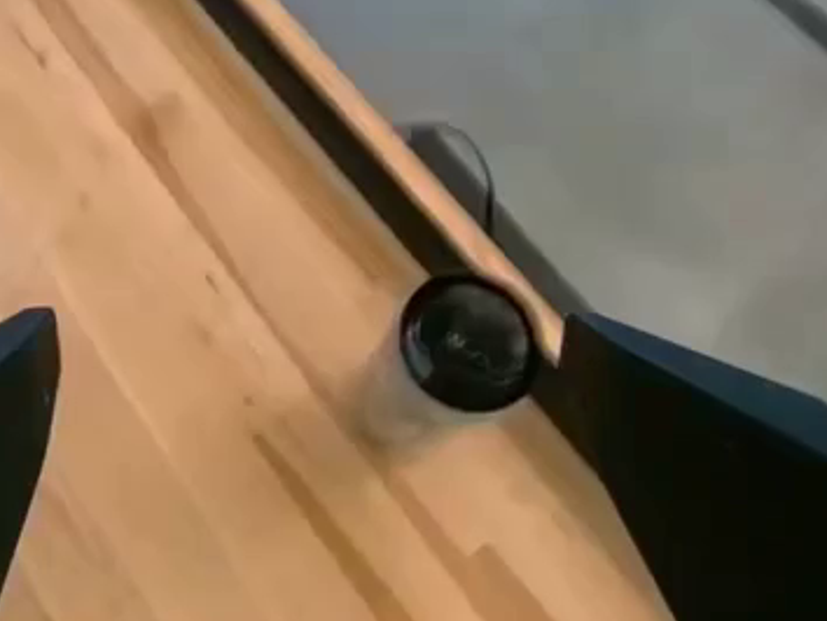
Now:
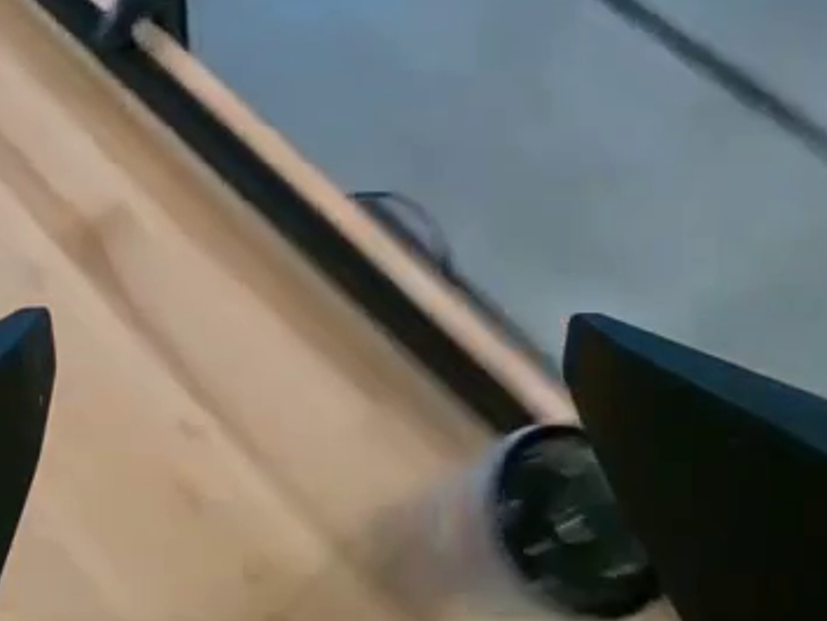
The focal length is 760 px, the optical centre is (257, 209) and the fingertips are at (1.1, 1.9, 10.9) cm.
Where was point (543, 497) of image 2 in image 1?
[445, 327]
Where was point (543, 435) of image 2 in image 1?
[457, 281]
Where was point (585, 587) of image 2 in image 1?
[466, 390]
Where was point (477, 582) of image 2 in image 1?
[405, 405]
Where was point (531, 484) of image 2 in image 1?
[436, 316]
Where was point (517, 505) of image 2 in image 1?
[418, 330]
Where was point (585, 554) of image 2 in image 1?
[475, 368]
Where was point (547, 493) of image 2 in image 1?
[449, 324]
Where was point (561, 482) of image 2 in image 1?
[461, 317]
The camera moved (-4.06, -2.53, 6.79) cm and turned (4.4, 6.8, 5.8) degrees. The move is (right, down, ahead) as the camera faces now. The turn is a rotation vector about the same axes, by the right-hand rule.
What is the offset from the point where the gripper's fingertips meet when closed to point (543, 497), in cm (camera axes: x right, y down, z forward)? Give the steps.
In image 1: (445, 327)
Lens distortion: small
Corrected for the turn = (445, 327) rotated by (-4.4, -6.8, -5.8) degrees = (367, 369)
Disparity in x = 367 − 543 = -176 px
Pixels from centre = 367 − 257 = 110 px
Depth = (focal length × move right − pixels from centre × move ahead) ÷ disparity = (760 × (-4.06) − 110 × 6.79) ÷ (-176) = (-3085.6 − 746.9) ÷ (-176) = -3832.5 ÷ (-176) = 21.8 cm
Right of the camera = (x − centre x) × depth ÷ focal length = (543 − 257) × 21.8 ÷ 760 = 8.2 cm
Down from the camera = (y − centre y) × depth ÷ focal length = (497 − 209) × 21.8 ÷ 760 = 8.3 cm
Offset = (right, down, depth) − fingertips = (8.2, 8.3, 21.8) − (1.1, 1.9, 10.9) = (7.1, 6.4, 10.9) cm
Between the fingers? no
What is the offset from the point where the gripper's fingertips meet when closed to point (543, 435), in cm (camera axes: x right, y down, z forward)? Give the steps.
In image 1: (457, 281)
Lens distortion: small
Corrected for the turn = (457, 281) rotated by (-4.4, -6.8, -5.8) degrees = (374, 322)
Disparity in x = 374 − 543 = -169 px
Pixels from centre = 374 − 257 = 117 px
Depth = (focal length × move right − pixels from centre × move ahead) ÷ disparity = (760 × (-4.06) − 117 × 6.79) ÷ (-169) = (-3085.6 − 794.43) ÷ (-169) = -3880.03 ÷ (-169) = 23.0 cm
Right of the camera = (x − centre x) × depth ÷ focal length = (543 − 257) × 23.0 ÷ 760 = 8.7 cm
Down from the camera = (y − centre y) × depth ÷ focal length = (435 − 209) × 23.0 ÷ 760 = 6.8 cm
Offset = (right, down, depth) − fingertips = (8.7, 6.8, 23.0) − (1.1, 1.9, 10.9) = (7.6, 4.9, 12.1) cm
Between the fingers? no
